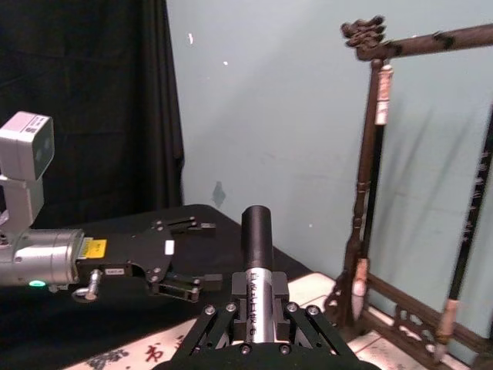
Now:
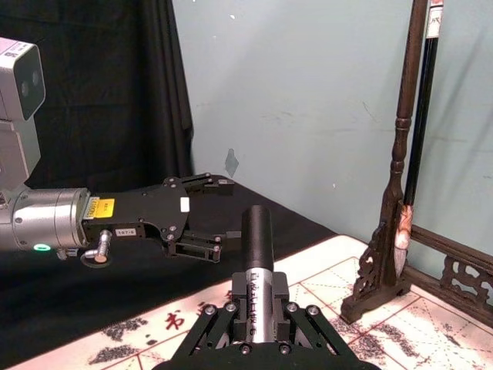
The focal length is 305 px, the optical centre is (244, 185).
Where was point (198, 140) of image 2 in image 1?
[188, 169]
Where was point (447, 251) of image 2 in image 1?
[396, 300]
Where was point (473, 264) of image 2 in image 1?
[417, 313]
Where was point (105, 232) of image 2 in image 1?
[95, 271]
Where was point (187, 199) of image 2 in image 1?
[172, 242]
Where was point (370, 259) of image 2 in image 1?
[334, 302]
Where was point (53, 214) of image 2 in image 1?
[50, 254]
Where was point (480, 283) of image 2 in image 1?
[422, 330]
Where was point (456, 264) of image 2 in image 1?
[403, 312]
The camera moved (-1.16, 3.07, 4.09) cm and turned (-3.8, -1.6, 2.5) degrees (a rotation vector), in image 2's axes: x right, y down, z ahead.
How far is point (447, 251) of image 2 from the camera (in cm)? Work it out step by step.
Match in image 1: (396, 300)
Lens distortion: small
Corrected for the turn = (396, 300) rotated by (3.8, 1.6, -2.5) degrees = (408, 272)
Disparity in x = 408 − 447 = -39 px
Pixels from centre = 408 − 244 = 164 px
Depth = (focal length × move right − pixels from centre × move ahead) / disparity = (305 × (-1.16) − 164 × 4.09) / (-39) = (-353.8 − 670.76) / (-39) = -1024.56 / (-39) = 26.3 cm
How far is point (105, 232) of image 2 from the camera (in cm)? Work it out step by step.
Match in image 1: (95, 271)
Lens distortion: small
Corrected for the turn = (95, 271) rotated by (3.8, 1.6, -2.5) degrees = (111, 255)
Disparity in y = 255 − 232 = 23 px
Pixels from centre = 255 − 185 = 70 px
Depth = (focal length × move down − pixels from centre × move ahead) / disparity = (305 × 3.07 − 70 × 4.09) / 23 = (936.35 − 286.3) / 23 = 650.05 / 23 = 28.3 cm
